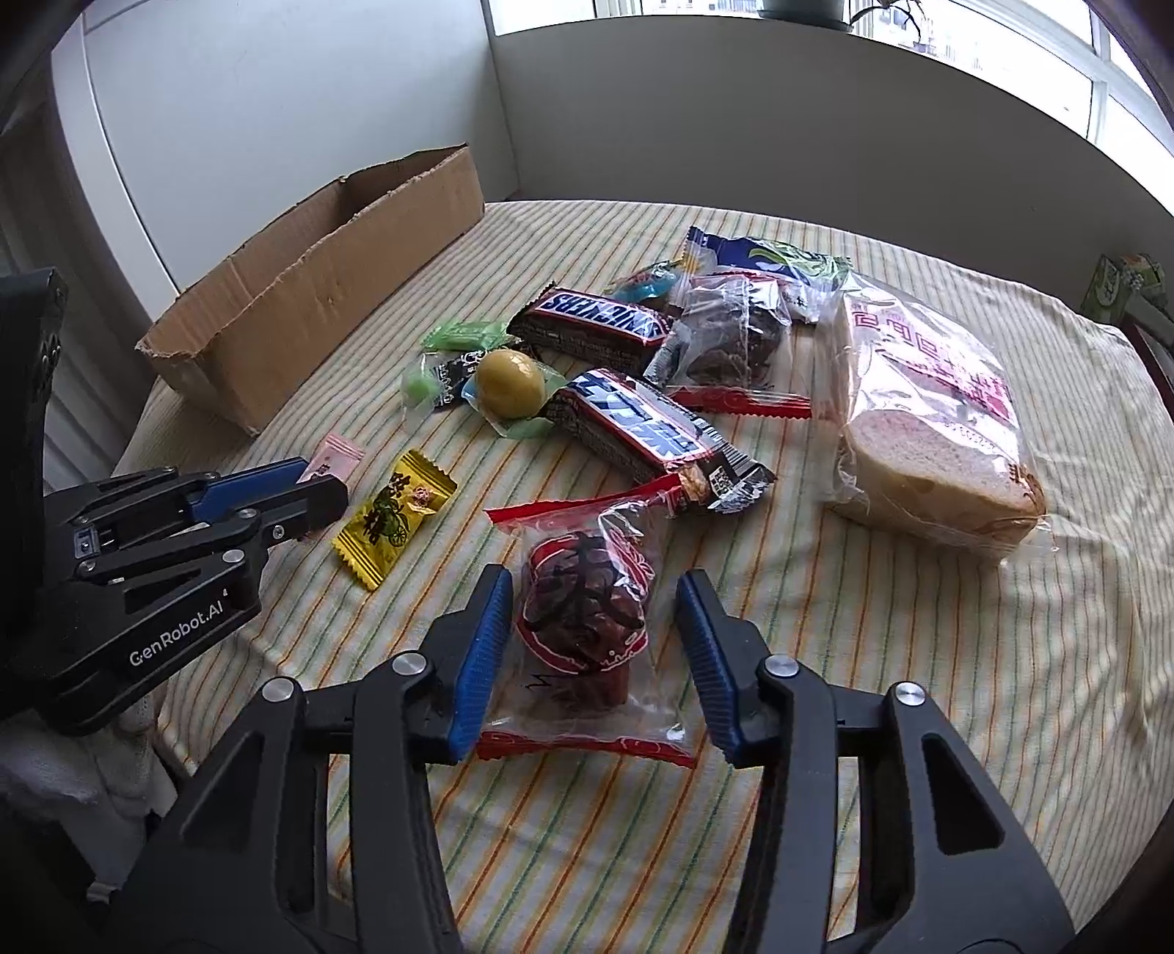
Query: Does sliding the striped cloth at [915, 610] across to the cardboard box at [303, 282] bring it closer to the camera or take it farther from the camera?
Result: farther
Query: Is the striped cloth at [915, 610] at a larger or smaller distance from the camera than the yellow ball candy? Say farther or closer.
Result: closer
Query: Given a 45mm finger opening, is the yellow ball candy narrow enough?
Result: Yep
Query: To get to the striped cloth at [915, 610], must the cardboard box at [303, 282] move right or left in the picture?
Result: right
Query: From the yellow ball candy, which vertical direction in the image leads to the striped cloth at [915, 610]? Say up or down.
Result: down
Query: I need the yellow ball candy at the striped cloth at [915, 610]. Do I move it left or right in the picture?
Result: right
